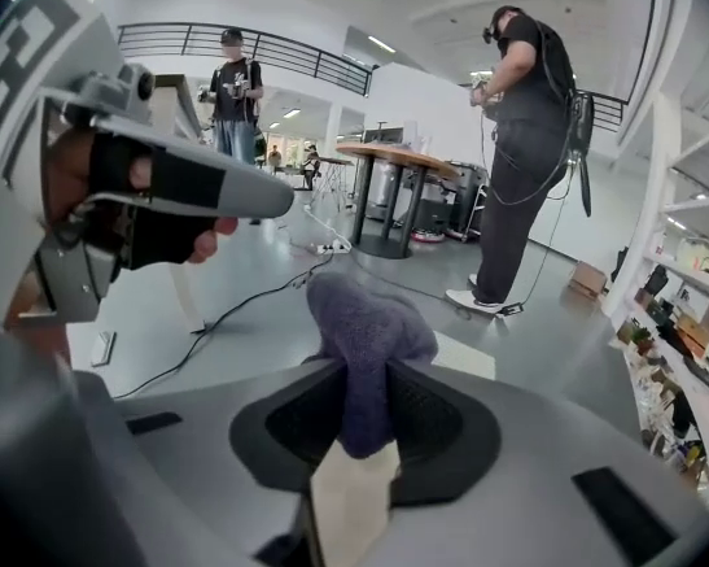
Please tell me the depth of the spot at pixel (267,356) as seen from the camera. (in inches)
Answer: 23.6 inches
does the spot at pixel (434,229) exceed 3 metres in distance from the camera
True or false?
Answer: false
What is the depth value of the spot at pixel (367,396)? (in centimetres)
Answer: 11.0 centimetres
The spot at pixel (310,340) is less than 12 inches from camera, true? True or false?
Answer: false
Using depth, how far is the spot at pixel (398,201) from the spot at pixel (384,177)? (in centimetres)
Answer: 45.6 centimetres
